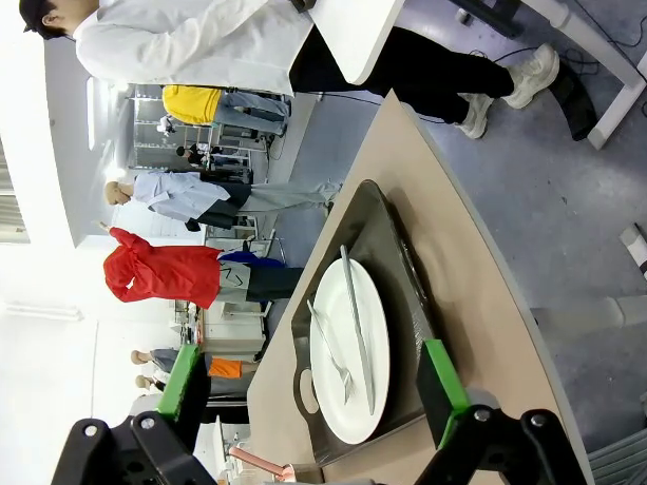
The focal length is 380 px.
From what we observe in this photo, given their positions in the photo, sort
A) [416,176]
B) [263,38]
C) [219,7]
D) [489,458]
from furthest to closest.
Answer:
[263,38]
[219,7]
[416,176]
[489,458]

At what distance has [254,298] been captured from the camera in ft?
8.704

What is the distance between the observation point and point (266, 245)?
4429 millimetres

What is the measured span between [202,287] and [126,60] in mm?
2012

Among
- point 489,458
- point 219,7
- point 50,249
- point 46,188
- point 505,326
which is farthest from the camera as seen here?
point 50,249

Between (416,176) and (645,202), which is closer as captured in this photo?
(416,176)

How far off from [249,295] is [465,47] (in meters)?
2.052

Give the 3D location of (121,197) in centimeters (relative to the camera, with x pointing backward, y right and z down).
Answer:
(-267.6, -156.6, -35.6)

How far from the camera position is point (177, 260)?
8.513 ft

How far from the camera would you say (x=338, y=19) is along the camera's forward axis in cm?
71.8

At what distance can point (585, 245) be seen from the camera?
972 mm

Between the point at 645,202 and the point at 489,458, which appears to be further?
the point at 645,202

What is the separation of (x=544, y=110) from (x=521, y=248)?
498 mm

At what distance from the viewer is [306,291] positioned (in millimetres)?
688

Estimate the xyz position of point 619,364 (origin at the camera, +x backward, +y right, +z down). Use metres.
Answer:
(-0.814, 0.844, 0.341)

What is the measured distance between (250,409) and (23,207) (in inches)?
154.89

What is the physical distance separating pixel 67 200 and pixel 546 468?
183.05 inches

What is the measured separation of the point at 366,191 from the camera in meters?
0.476

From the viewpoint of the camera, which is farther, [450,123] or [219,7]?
[450,123]

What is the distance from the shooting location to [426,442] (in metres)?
0.356

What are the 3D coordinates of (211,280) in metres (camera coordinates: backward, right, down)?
(-2.600, -0.787, 0.269)

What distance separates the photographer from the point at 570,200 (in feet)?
3.384

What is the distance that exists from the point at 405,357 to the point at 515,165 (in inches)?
44.37
